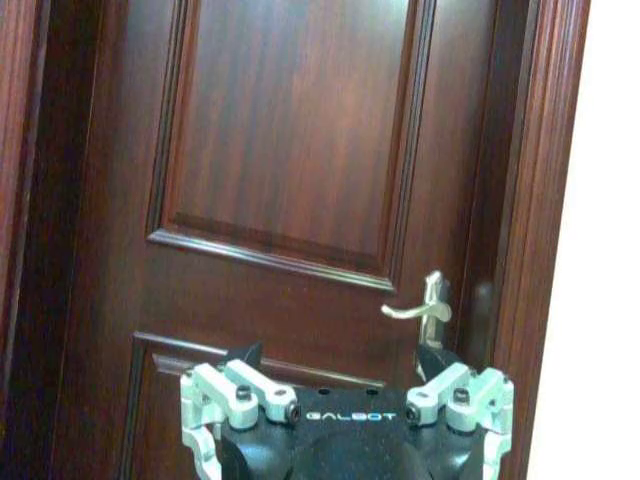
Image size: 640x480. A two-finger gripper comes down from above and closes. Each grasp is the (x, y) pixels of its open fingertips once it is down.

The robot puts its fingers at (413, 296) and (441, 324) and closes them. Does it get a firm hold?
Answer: Yes

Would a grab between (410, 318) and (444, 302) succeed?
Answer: No

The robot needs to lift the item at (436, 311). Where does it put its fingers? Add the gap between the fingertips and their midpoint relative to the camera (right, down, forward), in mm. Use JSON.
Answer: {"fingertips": [[410, 322], [411, 295]], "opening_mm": 34, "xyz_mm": [149, 85, 558]}

